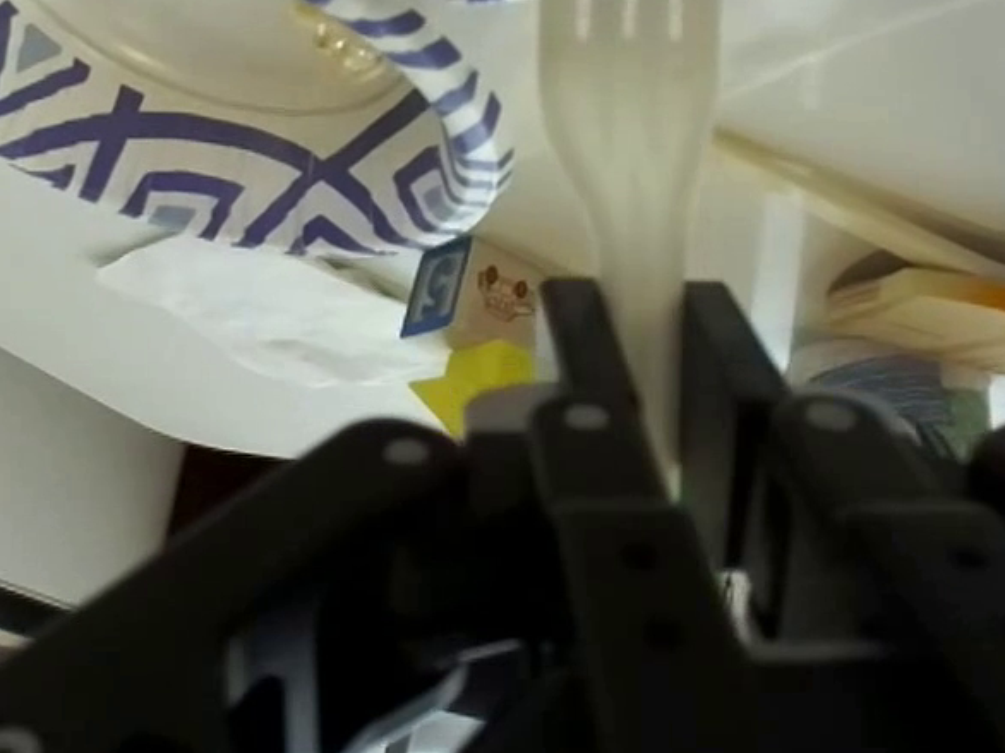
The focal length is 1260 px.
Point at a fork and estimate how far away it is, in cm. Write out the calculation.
Position in the image: (635, 57)
Opposite edges: (546, 127), (708, 133)
Size in pixels = √((708 - 546)² + (133 - 127)²) = 162 px
Physical size ≈ 2.3 cm
Depth = focal length × physical size / size in pixels = 1260 × 2.3 / 162 = 17.9 cm
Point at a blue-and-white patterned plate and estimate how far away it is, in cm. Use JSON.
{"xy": [246, 139], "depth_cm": 32.8}
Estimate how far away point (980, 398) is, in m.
0.371
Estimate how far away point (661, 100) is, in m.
0.176
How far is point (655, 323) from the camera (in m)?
0.165
